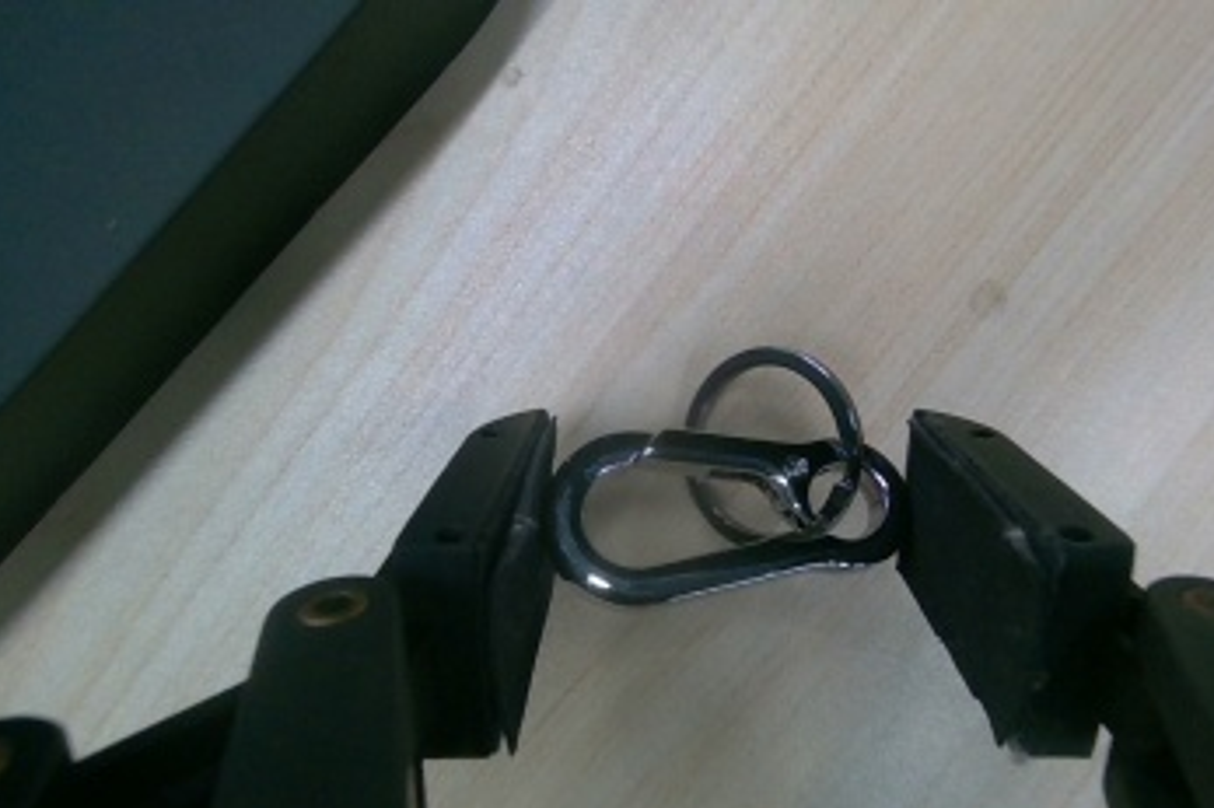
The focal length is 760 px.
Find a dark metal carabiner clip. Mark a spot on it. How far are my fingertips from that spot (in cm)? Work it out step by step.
Where the fingertips would meet: at (722, 470), depth ≈ 11.4 cm
Dark metal carabiner clip: at (767, 463), depth ≈ 9.2 cm
Forward = object depth − fingertip depth = 9.2 − 11.4 = -2.2 cm
Right of the fingertips ≈ 0.4 cm
Down from the fingertips ≈ -0.2 cm
Distance = √(forward² + right² + down²) = √((-2.2)² + 0.4² + (-0.2)²) = 2.2 cm
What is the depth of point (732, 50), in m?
0.122
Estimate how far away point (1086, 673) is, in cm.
7.2
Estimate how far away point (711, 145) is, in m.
0.122
